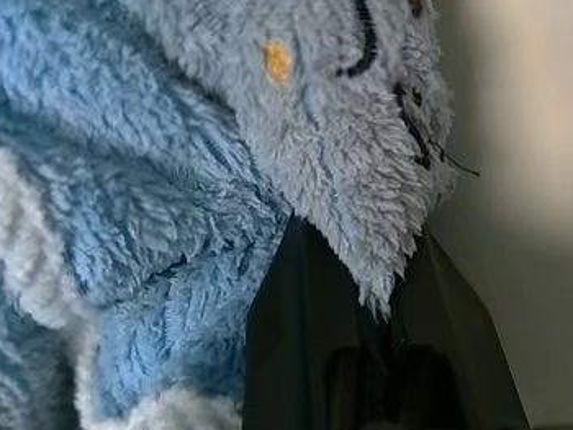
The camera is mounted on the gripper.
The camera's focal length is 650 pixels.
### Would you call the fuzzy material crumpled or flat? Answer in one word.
Crumpled

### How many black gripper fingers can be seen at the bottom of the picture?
Two fingers

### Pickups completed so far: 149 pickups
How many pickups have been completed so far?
149 pickups

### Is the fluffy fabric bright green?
No, it is blue and grey.

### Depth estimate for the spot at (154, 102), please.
around 4.2 inches

